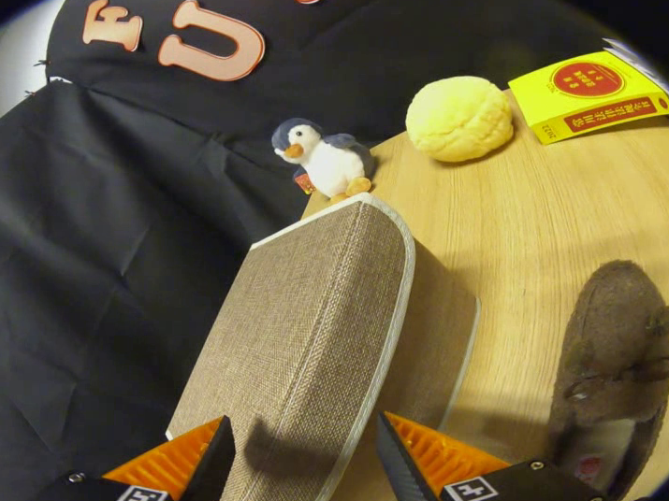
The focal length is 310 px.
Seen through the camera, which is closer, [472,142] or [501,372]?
[501,372]

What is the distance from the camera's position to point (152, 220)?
0.839 meters

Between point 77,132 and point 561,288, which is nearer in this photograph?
point 561,288

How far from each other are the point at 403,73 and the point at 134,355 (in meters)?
1.061

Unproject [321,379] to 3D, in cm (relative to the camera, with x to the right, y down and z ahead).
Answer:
(-0.5, 6.8, 13.1)

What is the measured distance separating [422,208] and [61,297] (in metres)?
0.915

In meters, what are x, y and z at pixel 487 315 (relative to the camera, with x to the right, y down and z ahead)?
(0.150, 0.066, 0.268)

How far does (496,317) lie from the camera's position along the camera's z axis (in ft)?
0.849

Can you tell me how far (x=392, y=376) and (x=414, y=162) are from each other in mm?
454

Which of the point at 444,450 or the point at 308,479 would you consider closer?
the point at 444,450

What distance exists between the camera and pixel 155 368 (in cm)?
70.2

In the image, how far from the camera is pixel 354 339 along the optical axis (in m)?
0.146

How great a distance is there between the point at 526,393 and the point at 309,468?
0.186m

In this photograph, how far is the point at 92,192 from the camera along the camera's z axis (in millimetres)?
742

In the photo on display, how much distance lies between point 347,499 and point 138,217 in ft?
3.185

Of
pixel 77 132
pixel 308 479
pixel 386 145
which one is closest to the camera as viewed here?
pixel 308 479

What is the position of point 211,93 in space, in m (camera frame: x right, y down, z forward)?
(-0.345, -0.568, 0.767)

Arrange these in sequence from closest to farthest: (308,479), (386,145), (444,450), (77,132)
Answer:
1. (444,450)
2. (308,479)
3. (386,145)
4. (77,132)

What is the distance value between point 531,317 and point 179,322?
868mm

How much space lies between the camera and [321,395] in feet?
0.421

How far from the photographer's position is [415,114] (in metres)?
0.392

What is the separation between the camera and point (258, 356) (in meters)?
0.173

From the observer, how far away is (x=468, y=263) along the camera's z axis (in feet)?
1.067
